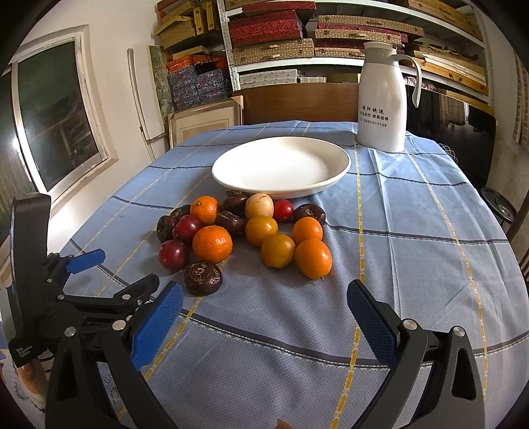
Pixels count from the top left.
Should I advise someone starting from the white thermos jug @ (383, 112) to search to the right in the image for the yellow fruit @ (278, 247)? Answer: no
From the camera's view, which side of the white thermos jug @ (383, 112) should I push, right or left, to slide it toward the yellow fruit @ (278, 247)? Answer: right
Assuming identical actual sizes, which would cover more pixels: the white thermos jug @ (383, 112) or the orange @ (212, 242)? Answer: the orange
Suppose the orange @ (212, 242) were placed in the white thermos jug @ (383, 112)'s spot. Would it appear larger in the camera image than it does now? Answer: no
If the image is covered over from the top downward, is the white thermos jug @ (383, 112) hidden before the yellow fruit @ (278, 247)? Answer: yes
